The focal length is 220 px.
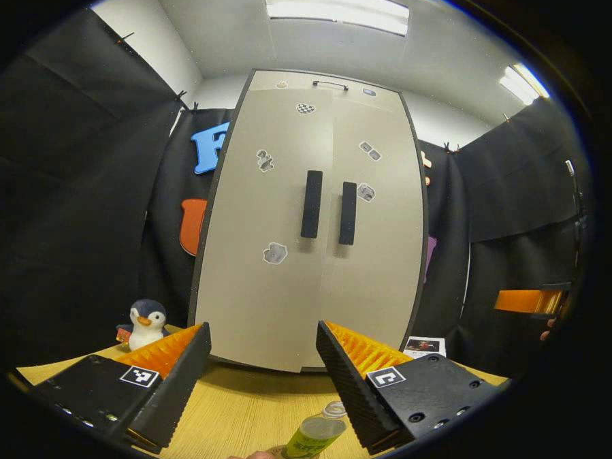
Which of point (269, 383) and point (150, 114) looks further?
point (150, 114)

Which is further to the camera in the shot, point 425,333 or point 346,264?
point 425,333

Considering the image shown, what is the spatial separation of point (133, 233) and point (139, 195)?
20.0 cm

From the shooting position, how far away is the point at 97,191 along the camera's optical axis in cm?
51.1

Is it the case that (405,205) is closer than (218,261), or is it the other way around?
(218,261)

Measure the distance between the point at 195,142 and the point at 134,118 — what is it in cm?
41.5

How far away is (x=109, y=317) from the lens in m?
0.545

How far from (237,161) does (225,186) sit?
0.240ft

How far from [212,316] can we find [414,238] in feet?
1.644

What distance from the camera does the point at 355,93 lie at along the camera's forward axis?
1.802 feet

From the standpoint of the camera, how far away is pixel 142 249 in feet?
2.608

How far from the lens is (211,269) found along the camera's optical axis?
0.406 m

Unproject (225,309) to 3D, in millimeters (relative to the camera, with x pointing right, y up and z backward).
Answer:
(-154, -183, -384)

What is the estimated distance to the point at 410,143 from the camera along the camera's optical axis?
0.527 metres

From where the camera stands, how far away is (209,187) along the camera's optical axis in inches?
39.24

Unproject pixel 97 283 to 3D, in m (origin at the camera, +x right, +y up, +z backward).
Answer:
(-0.766, -0.240, -0.506)

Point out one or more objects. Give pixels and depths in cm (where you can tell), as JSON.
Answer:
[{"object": "tall beige cabinet", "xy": [308, 219]}, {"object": "green-labelled clear bottle", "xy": [315, 434]}, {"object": "pale wooden table", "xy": [239, 410]}, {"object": "toy penguin", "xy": [147, 323], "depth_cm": 41.8}, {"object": "round coaster", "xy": [278, 452]}]

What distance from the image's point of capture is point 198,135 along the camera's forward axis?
3.326ft
